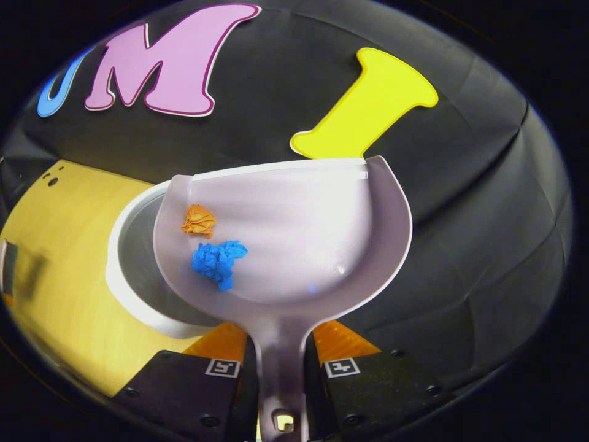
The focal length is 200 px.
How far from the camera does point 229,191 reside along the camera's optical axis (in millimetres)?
170

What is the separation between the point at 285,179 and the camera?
16.8 cm

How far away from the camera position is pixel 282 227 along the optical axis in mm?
167

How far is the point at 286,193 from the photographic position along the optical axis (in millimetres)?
169

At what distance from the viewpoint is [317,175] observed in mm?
168

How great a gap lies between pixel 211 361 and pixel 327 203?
0.15 meters

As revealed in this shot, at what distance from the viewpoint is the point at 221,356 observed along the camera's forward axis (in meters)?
0.07

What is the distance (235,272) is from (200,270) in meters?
0.03

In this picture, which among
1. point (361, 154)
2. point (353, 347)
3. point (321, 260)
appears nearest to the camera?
point (353, 347)

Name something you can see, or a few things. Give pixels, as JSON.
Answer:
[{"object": "scraps", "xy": [217, 263]}, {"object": "bin", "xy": [129, 276]}, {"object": "bench", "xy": [61, 246]}, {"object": "pan", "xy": [282, 246]}]

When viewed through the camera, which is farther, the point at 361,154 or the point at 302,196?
the point at 361,154

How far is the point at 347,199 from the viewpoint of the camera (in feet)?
0.55

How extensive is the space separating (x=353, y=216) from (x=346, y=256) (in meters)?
0.04

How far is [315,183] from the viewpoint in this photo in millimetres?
168

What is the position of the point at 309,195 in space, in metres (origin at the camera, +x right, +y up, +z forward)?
(0.013, 0.025, 0.169)

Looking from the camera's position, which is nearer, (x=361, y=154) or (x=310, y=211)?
(x=310, y=211)

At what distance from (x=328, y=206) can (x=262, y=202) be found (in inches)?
2.28

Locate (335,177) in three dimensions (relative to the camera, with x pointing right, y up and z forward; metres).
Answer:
(0.037, 0.044, 0.169)
